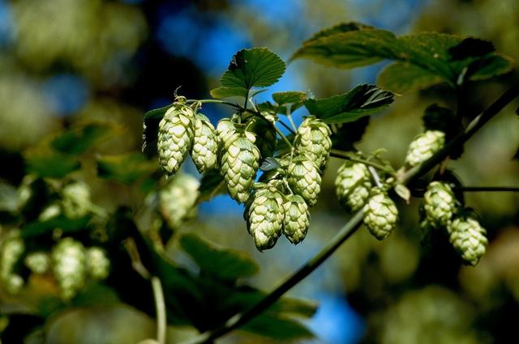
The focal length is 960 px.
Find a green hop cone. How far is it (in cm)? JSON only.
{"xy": [175, 137], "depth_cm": 47.6}
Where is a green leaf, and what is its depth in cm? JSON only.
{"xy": [350, 104], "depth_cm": 53.6}
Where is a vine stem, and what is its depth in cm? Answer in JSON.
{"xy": [360, 160], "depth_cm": 55.9}
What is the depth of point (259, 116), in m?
0.520
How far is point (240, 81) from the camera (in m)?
0.520
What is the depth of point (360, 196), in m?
0.587
